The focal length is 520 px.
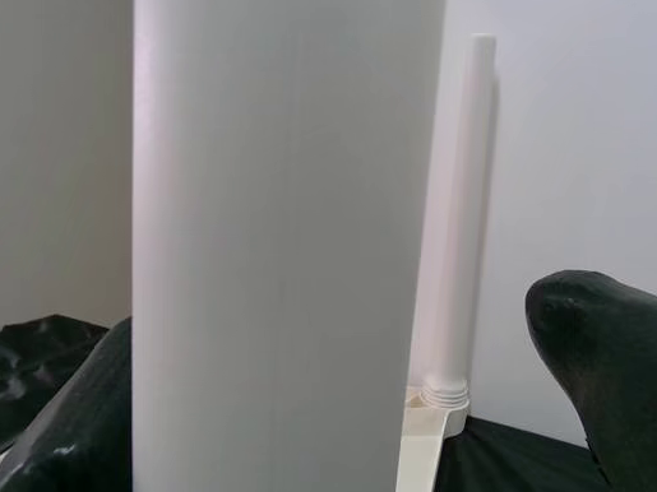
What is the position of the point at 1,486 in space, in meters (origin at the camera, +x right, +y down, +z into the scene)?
(-0.036, 0.026, 0.057)

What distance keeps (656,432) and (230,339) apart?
0.05 metres

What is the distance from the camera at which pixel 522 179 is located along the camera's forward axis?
20.80 inches

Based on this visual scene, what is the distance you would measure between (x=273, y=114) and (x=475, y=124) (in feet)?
1.58

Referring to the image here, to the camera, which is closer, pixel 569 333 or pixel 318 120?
pixel 318 120

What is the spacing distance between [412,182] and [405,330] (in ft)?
0.06

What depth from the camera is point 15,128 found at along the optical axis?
0.81 metres

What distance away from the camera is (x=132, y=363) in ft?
0.23

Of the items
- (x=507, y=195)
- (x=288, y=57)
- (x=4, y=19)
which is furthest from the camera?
(x=4, y=19)

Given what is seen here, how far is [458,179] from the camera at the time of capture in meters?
0.53

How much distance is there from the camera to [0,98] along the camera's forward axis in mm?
790

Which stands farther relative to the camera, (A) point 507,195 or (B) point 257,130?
(A) point 507,195

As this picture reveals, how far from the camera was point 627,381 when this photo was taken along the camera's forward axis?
0.223 ft

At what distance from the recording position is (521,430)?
1.811 feet

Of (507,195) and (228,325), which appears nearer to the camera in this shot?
(228,325)

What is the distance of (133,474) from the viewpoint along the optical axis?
0.06 meters

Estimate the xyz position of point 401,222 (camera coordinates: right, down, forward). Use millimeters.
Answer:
(9, -3, 62)

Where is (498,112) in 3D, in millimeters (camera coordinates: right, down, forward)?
(176, -139, 533)

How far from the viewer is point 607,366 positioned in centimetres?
7.2

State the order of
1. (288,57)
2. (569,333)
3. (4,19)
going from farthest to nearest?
(4,19), (569,333), (288,57)

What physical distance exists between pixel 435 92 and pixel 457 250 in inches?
20.09

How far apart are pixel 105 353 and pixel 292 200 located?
0.04 meters

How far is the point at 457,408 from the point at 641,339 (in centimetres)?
53.2
